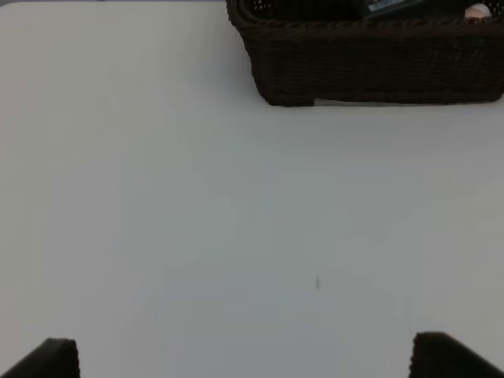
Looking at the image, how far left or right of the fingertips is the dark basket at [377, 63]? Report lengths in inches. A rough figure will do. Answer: 5 in to the right
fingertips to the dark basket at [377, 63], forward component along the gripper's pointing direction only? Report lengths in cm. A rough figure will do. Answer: about 41 cm
